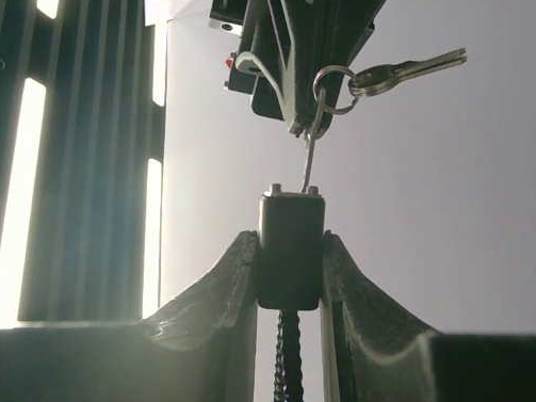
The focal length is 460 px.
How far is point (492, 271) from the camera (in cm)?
72.6
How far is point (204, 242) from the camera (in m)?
0.914
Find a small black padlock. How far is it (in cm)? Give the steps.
Location: (290, 226)
Edges: (287, 310), (291, 193)
Apparent span = √((291 − 287)² + (310 − 193)²) = 117 px
True span ≈ 3.1 cm
Distance from the camera = focal length × true span ÷ apparent span = 460 × 3.1 ÷ 117 = 12.2 cm
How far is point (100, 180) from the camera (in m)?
2.619
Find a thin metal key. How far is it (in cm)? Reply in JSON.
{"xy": [382, 77], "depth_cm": 14.5}
